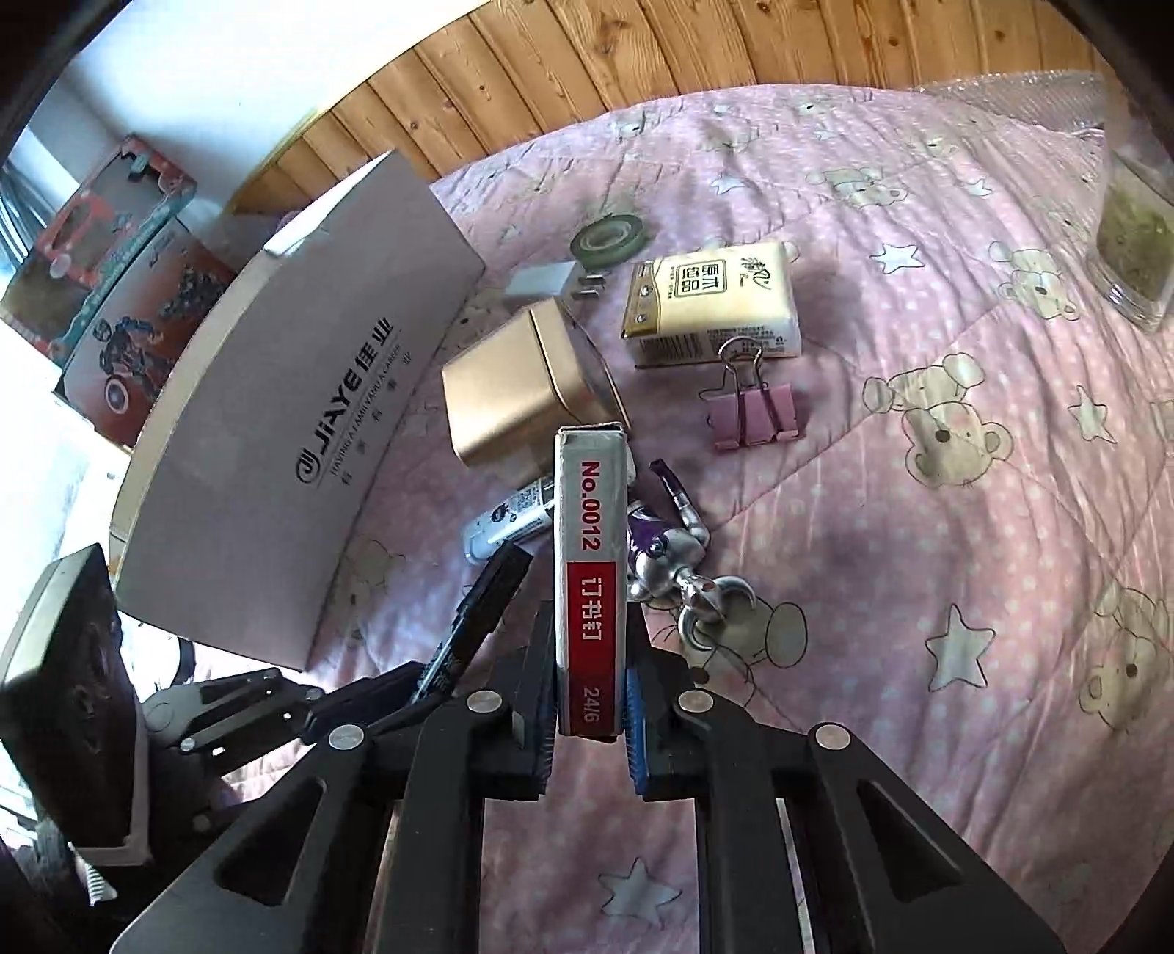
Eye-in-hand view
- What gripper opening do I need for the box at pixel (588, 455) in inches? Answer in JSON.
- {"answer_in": 0.6}
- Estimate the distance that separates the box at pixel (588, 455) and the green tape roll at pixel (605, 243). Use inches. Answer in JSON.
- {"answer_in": 8.5}
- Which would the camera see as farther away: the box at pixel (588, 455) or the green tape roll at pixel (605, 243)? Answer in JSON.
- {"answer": "green tape roll"}
